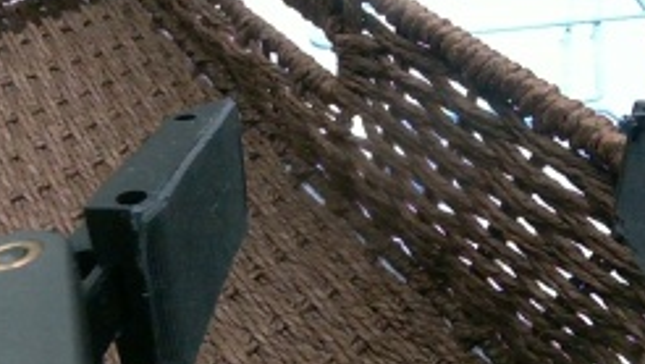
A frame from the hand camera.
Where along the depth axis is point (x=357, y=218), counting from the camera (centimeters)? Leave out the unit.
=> 24.9
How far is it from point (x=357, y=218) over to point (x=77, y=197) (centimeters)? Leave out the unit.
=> 12.5
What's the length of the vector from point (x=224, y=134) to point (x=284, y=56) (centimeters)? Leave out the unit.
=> 14.6
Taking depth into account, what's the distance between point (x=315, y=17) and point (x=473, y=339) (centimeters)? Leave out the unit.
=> 13.5
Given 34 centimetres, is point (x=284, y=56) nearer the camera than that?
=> Yes
